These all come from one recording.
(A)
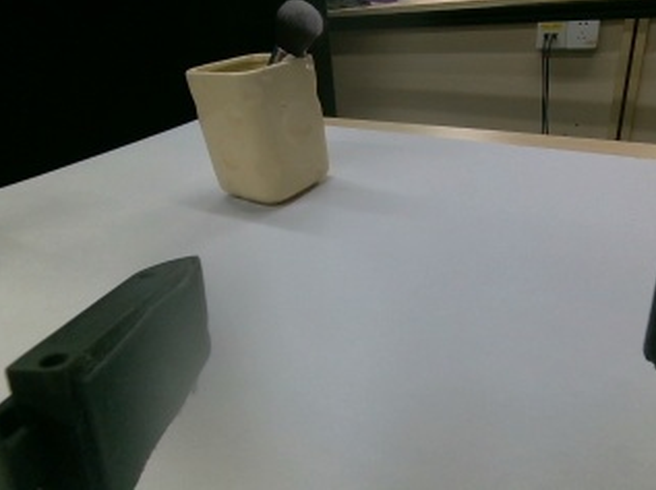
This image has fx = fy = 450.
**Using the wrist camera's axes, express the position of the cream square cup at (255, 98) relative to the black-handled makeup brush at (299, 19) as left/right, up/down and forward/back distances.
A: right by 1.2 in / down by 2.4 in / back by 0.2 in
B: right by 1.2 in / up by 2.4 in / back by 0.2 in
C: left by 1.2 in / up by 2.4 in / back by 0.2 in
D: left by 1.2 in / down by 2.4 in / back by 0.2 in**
D: left by 1.2 in / down by 2.4 in / back by 0.2 in

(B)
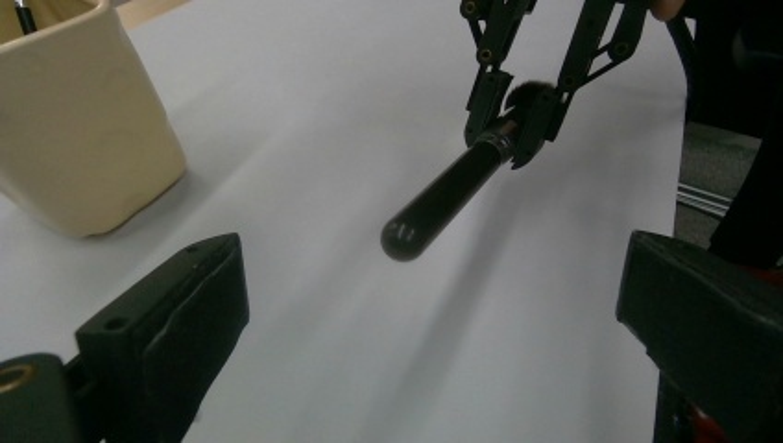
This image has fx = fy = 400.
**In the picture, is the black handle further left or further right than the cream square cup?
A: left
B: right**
B: right

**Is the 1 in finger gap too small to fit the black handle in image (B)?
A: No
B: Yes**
A: No

